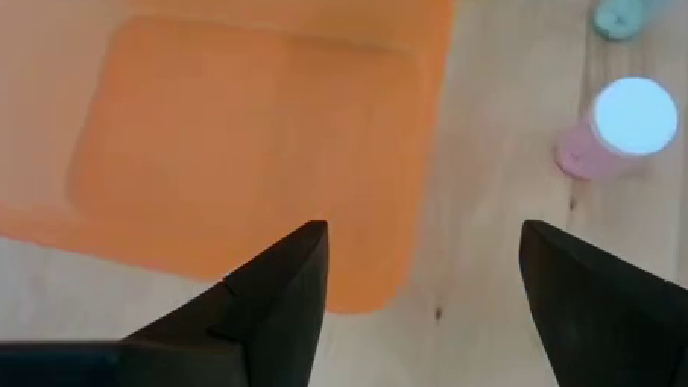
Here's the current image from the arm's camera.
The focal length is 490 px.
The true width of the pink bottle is 2.3cm.
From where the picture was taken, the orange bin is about 24.4cm away.
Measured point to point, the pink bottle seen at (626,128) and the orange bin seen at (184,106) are 19.7cm apart.
